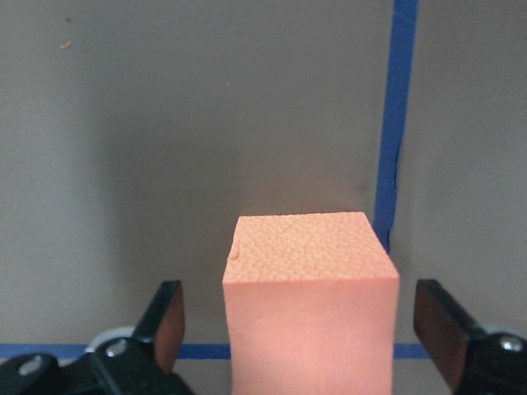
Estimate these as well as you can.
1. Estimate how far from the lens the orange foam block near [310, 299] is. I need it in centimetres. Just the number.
13.3
